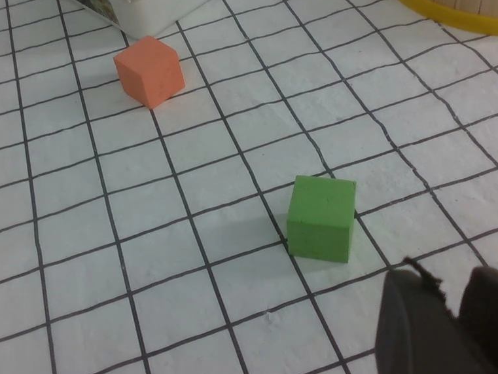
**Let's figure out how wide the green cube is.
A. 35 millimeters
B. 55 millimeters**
A

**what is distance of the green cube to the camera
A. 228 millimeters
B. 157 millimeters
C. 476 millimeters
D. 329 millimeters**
D

